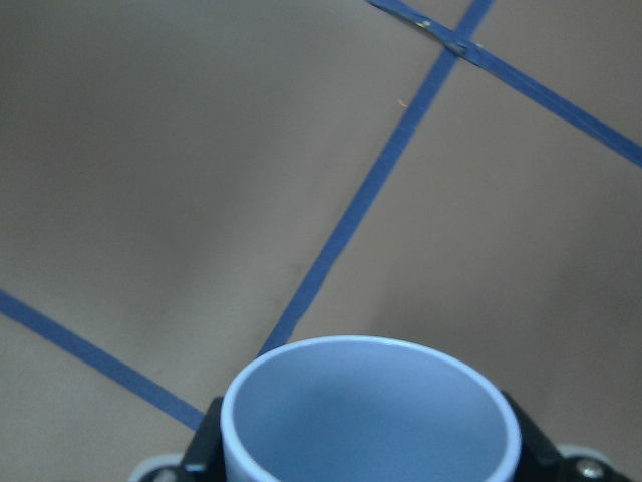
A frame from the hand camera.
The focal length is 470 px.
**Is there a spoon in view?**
No, there is no spoon in view.

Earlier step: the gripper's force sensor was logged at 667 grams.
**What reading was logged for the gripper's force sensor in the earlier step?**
667 grams

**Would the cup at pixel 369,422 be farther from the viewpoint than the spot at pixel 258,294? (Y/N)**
N

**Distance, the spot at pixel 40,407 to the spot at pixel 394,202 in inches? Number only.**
8.3

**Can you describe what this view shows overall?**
A light blue cup-like container sits at the bottom of the view, with dark parts of the gripper on both sides of it. Behind it is a plain brownish-grey surface crossed by strips of blue tape.

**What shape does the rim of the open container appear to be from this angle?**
A rounded oval

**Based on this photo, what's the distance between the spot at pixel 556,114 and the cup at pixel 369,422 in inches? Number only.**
7.6

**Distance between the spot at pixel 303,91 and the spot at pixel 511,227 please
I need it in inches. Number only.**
5.2

